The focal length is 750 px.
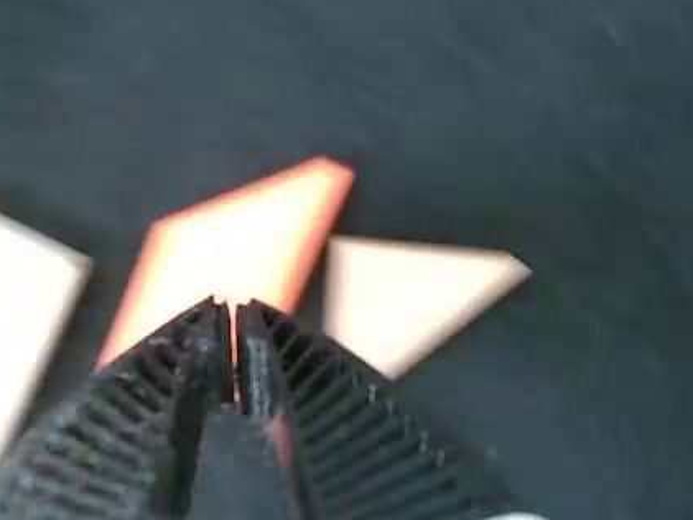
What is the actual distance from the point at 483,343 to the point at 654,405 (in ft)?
0.12

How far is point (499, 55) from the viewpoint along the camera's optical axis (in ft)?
0.48

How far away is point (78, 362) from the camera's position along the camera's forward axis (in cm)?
15.1

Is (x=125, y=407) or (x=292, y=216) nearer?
(x=125, y=407)

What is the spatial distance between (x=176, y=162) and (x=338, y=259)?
3.7 centimetres

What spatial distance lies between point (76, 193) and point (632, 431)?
0.12 metres

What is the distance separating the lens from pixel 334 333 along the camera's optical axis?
0.493 ft

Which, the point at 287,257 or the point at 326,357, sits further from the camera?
the point at 287,257

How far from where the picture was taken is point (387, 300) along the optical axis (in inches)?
5.76

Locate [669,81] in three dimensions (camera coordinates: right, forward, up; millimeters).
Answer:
(63, 150, 35)

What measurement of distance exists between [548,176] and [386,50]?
0.04 m

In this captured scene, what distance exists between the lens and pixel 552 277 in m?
0.15

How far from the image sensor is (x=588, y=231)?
0.506ft

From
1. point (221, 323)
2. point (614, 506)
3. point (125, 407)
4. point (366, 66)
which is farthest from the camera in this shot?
point (614, 506)

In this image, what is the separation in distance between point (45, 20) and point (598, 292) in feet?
0.40

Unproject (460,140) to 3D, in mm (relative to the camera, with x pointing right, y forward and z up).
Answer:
(22, 149, 24)

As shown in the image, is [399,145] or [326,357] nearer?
[326,357]

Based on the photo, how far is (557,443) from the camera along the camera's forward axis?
16.2 cm

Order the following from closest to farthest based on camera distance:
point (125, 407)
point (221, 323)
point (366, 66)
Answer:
point (125, 407)
point (221, 323)
point (366, 66)

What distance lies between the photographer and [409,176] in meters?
0.15

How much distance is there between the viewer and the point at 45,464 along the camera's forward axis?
0.294 ft

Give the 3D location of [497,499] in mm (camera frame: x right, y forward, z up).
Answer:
(17, 90, -28)
